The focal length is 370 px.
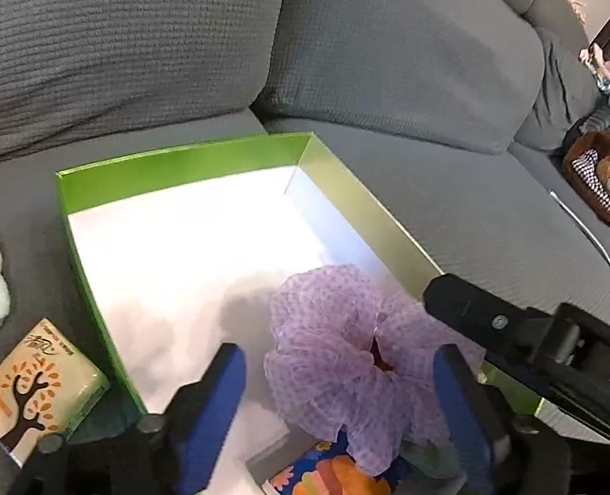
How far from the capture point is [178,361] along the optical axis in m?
0.205

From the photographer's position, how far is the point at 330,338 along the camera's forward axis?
0.166m

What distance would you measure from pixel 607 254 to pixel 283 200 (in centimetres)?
84.9

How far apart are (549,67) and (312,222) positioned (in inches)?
33.04

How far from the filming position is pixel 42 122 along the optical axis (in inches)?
9.93

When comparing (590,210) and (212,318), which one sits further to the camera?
(590,210)

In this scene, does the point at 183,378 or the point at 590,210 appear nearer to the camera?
the point at 183,378

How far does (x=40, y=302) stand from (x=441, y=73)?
56.9 centimetres

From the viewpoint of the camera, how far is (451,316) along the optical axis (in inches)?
4.95

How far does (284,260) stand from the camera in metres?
0.286

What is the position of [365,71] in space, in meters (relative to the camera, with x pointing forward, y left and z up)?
(0.440, -0.075, 0.230)

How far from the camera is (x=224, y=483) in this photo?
0.545ft

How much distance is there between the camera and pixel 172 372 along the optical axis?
7.85 inches

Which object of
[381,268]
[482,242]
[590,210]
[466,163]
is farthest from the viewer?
[590,210]

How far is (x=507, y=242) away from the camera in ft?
1.541

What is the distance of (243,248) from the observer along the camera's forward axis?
277 mm

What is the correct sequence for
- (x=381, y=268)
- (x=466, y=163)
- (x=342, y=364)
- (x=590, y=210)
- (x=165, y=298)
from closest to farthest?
1. (x=342, y=364)
2. (x=165, y=298)
3. (x=381, y=268)
4. (x=466, y=163)
5. (x=590, y=210)

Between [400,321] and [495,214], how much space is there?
1.386 ft

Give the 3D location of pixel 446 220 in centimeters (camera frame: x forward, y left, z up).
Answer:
(43.5, -17.5, 3.5)

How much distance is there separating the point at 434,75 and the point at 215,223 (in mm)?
412

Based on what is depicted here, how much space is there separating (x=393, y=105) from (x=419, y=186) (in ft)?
0.430

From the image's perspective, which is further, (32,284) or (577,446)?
(32,284)

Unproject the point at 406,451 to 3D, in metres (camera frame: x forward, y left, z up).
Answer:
(0.180, -0.055, -0.115)
